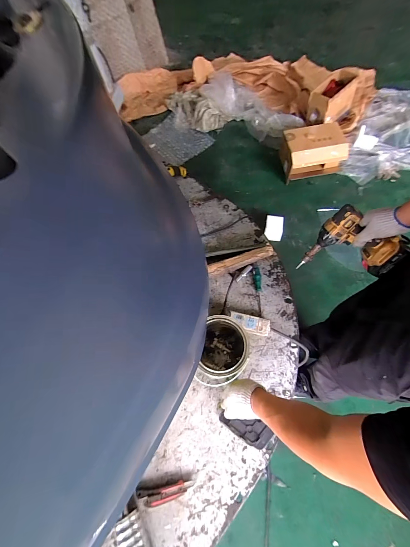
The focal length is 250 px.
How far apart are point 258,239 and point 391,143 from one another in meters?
1.527

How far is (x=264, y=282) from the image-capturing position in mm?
892

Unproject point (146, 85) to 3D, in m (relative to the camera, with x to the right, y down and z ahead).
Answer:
(-0.516, -1.645, 2.211)

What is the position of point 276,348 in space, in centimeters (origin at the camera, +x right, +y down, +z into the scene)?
(22.6, 24.0, 80.2)

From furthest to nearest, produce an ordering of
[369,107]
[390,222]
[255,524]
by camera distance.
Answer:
[369,107], [255,524], [390,222]

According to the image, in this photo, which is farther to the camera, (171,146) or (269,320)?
(171,146)

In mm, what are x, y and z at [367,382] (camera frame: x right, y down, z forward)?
(396, 265, 612)

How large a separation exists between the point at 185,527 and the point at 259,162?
1900mm

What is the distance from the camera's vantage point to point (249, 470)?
2.226ft

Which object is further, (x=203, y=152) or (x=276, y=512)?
(x=203, y=152)

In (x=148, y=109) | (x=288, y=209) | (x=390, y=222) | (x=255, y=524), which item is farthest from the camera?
(x=148, y=109)

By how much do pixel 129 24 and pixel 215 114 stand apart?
41.80 inches

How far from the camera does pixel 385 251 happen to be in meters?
0.696

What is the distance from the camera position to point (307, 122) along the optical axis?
1.779 metres

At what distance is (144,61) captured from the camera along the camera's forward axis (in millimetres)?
2238

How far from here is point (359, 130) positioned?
179.7cm

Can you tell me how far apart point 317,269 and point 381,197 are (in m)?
0.661

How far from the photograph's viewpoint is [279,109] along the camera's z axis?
1.964m

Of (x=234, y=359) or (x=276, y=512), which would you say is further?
(x=276, y=512)

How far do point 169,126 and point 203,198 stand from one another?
4.501 ft

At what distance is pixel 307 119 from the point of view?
1.767 metres

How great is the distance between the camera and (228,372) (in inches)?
25.38

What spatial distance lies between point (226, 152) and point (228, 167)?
0.141 meters
